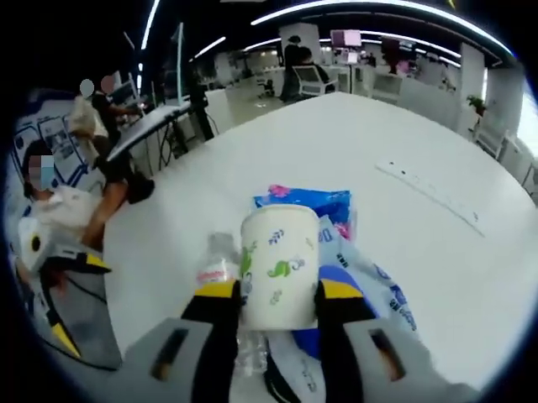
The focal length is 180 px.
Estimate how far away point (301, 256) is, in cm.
10.3
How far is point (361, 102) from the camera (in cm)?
64.7
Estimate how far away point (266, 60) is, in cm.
375.0
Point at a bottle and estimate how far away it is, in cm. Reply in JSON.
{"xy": [217, 270], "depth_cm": 15.0}
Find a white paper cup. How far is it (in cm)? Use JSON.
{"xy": [279, 260], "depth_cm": 9.9}
